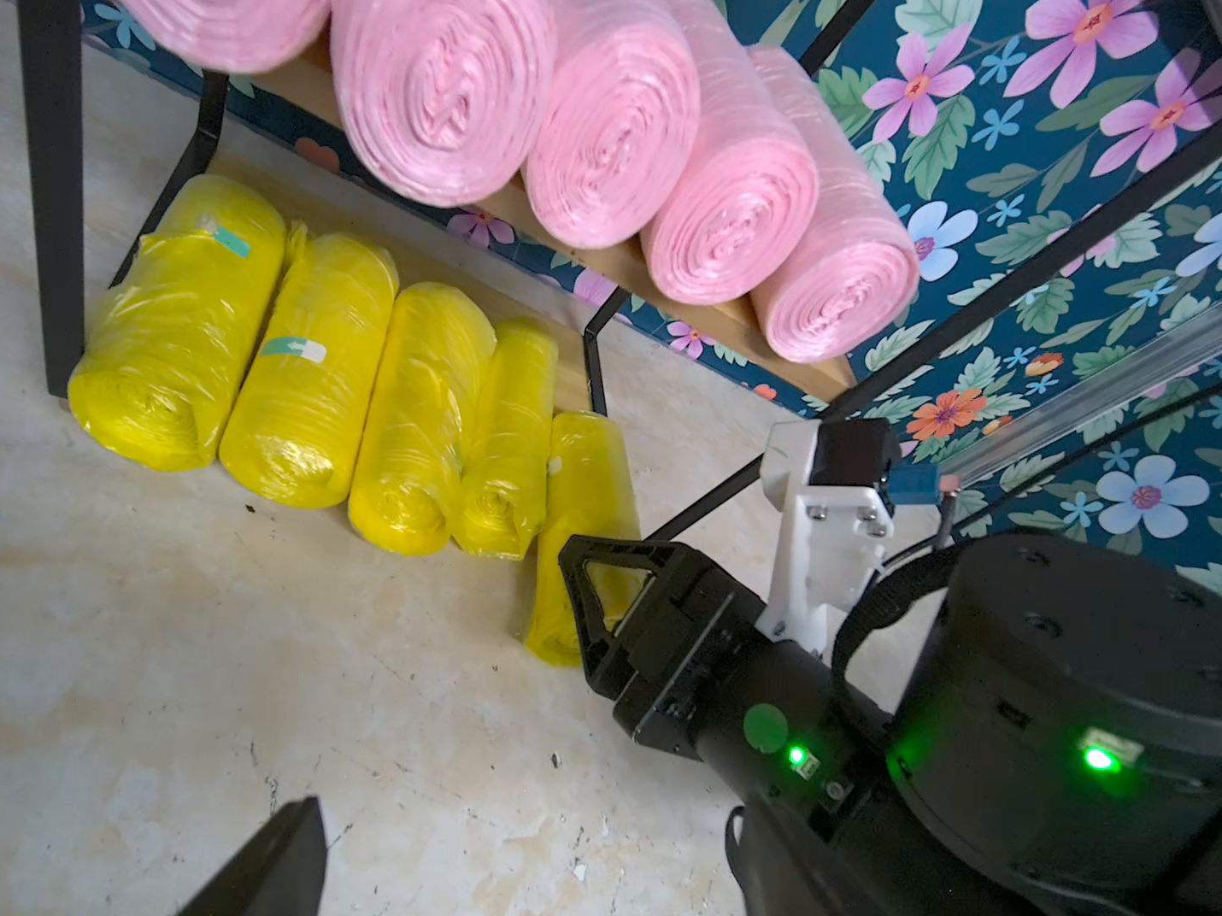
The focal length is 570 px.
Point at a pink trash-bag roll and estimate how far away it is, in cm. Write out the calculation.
Position in the image: (727, 227)
Endpoints: (722, 301), (742, 47)
Size in pixels = sqrt((742 - 722)^2 + (301 - 47)^2) = 255 px
True size: about 7.9 cm
Depth = focal length * true size / size in pixels = 570 * 7.9 / 255 = 17.7 cm
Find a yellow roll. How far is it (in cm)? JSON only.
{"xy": [174, 326], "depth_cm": 22.2}
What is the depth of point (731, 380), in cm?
60.6
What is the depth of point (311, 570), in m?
0.267
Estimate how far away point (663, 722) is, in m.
0.198
